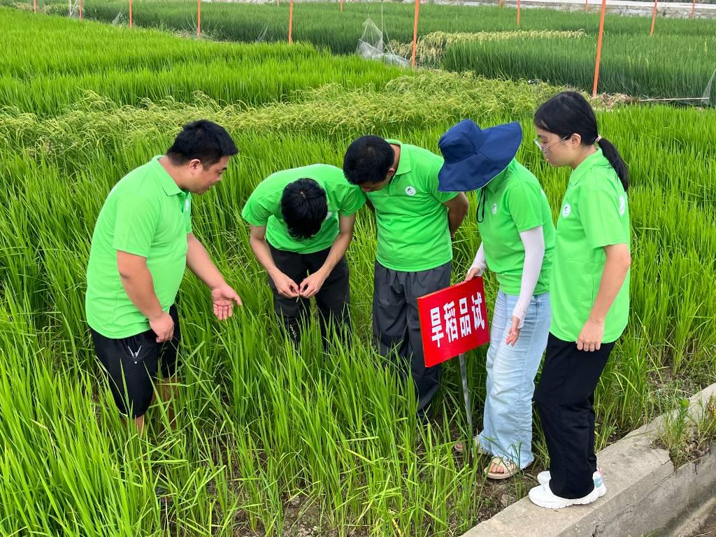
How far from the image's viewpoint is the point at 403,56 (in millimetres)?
13672

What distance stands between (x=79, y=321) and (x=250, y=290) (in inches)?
29.9

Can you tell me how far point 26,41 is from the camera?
10359mm

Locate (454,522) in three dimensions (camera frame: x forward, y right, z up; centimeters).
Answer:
(225, 32, -85)

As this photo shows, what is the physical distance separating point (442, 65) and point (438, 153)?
7454 mm

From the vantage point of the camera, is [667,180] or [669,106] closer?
[667,180]

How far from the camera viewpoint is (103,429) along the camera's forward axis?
227cm

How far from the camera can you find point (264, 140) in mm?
5156

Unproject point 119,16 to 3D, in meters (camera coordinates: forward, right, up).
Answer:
(18.77, -6.69, 7.06)

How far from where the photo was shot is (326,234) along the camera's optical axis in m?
2.94

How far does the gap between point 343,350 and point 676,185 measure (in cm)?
306

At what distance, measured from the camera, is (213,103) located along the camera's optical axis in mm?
6949

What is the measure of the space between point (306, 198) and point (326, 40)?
13144 mm

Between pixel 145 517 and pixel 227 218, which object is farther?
pixel 227 218

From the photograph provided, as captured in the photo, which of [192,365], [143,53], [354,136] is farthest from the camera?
[143,53]

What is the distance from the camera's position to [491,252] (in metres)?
2.37

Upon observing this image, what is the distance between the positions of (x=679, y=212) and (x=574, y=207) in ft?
7.79

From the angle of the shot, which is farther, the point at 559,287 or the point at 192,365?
the point at 192,365

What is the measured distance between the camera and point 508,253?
7.58 ft

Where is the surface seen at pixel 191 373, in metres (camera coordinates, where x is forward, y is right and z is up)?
(2.46, -0.61, -0.39)

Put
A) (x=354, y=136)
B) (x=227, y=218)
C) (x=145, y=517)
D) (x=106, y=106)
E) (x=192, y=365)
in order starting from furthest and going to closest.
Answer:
1. (x=106, y=106)
2. (x=354, y=136)
3. (x=227, y=218)
4. (x=192, y=365)
5. (x=145, y=517)

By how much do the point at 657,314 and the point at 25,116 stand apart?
5.01m

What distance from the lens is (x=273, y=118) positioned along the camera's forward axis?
19.9 feet
